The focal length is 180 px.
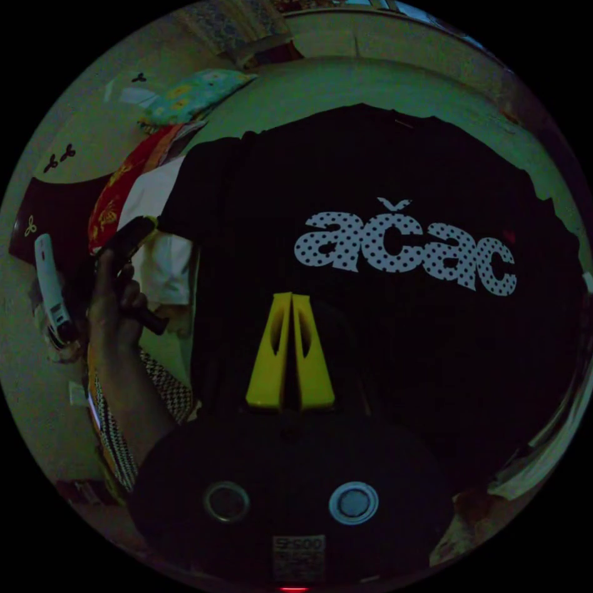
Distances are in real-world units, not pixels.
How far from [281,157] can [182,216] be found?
0.28m

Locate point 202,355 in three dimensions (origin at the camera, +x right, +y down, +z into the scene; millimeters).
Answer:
(-222, 138, 367)

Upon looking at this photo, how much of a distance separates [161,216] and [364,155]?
515mm

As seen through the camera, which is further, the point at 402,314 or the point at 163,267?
the point at 163,267

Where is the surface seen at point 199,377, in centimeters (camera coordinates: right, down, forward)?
(-24.1, 19.9, 37.0)

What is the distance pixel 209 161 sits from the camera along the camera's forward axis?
1.157 ft

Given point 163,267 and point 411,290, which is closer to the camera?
point 411,290

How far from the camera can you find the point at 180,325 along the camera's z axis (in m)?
0.41

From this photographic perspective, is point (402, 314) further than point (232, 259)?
No

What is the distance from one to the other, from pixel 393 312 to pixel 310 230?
8.31 inches

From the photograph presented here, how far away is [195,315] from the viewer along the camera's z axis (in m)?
0.39

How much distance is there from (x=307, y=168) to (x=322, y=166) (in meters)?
0.03

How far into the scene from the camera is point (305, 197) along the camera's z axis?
1.090 ft

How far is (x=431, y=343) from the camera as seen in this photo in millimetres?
234

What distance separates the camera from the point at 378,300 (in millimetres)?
274

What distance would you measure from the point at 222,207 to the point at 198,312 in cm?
25.6

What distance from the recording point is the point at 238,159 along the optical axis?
38.0 cm

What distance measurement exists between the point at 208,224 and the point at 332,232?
0.29 metres

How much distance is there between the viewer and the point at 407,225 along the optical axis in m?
0.27

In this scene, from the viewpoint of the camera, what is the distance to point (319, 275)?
0.31m

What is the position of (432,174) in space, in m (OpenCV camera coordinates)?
(0.286, -0.262, 0.253)
